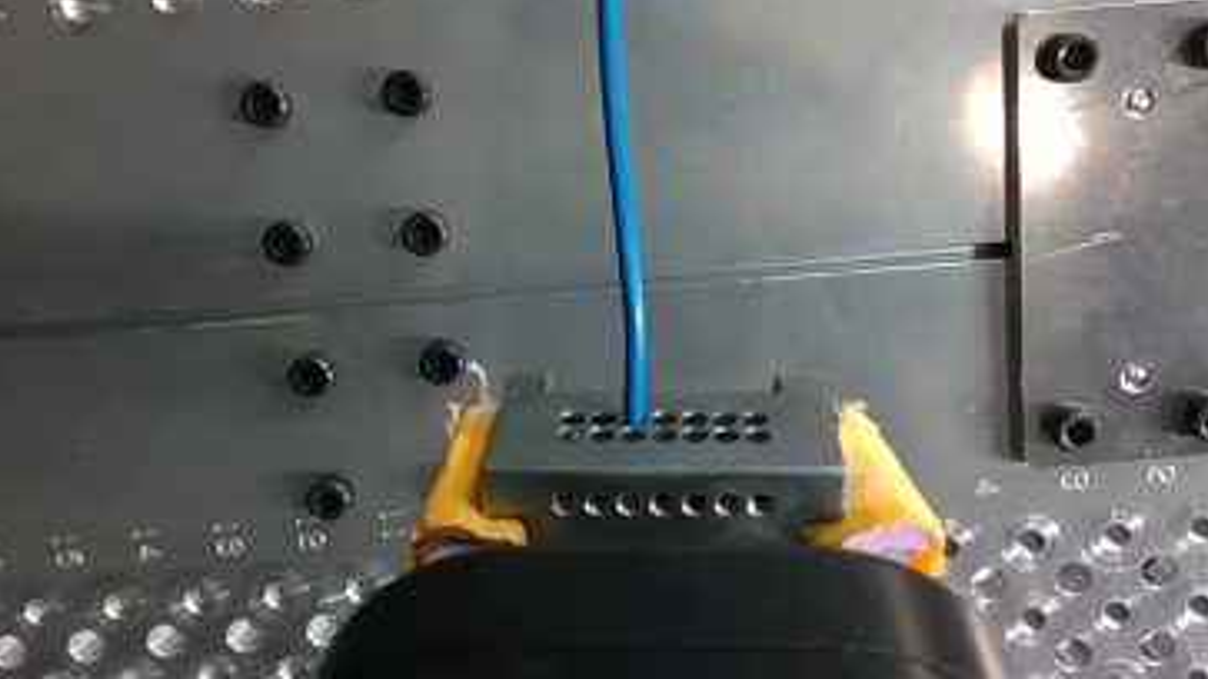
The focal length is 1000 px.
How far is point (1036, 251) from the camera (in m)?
0.220
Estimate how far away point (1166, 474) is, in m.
0.233
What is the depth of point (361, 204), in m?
0.224
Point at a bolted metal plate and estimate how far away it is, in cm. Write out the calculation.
Pixel: (1133, 114)
Edge pixels: (1133, 4), (1133, 457)
Apparent size = 457 − 4 = 453 px
Real size ≈ 9.9 cm
Depth = focal length × real size / apparent size = 1000 × 9.9 / 453 = 21.9 cm
